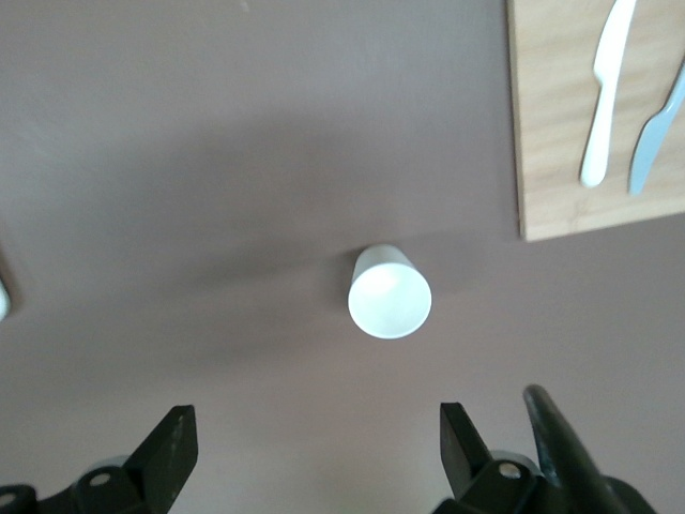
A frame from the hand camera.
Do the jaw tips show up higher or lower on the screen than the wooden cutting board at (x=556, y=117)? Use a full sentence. The jaw tips are lower in the image.
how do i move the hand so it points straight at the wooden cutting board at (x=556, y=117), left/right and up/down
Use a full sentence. The gripper is lined up with the wooden cutting board at (x=556, y=117) once it moves 213mm right and 166mm up.
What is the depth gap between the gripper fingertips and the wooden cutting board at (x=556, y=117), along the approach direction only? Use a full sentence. The remaining forward travel before the fingers are even with the wooden cutting board at (x=556, y=117) is 244mm.
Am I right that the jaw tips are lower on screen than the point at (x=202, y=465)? No.
